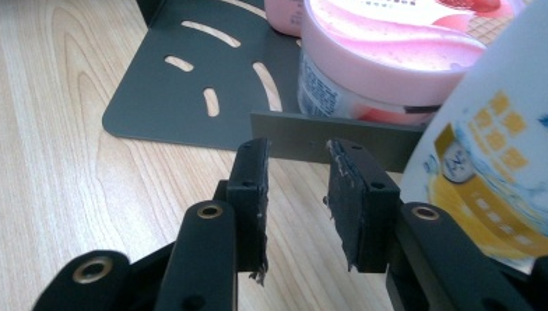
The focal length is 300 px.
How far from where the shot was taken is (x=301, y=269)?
147 millimetres

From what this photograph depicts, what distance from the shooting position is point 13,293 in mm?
142

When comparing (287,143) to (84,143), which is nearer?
(287,143)

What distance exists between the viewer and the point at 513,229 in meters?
0.09

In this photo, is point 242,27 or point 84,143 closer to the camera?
point 84,143

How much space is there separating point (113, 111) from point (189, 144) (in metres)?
0.06

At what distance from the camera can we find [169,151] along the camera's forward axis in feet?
0.59

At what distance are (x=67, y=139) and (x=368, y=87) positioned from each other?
0.18m

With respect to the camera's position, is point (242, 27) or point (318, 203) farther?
point (242, 27)

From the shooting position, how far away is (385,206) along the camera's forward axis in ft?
0.22

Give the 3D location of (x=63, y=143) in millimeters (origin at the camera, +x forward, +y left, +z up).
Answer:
(183, 129, 7)

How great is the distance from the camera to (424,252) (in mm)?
53

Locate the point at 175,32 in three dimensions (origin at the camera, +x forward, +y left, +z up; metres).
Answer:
(0.231, 0.076, 0.094)

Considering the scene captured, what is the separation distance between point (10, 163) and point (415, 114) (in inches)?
8.82

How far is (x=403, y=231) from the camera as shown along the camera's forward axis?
6.3 cm

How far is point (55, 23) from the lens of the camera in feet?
0.79

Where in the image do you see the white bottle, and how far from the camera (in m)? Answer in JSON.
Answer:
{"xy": [512, 130], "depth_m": 0.081}

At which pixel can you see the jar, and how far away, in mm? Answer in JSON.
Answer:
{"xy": [392, 46], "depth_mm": 120}

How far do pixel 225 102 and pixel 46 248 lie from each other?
0.12 meters
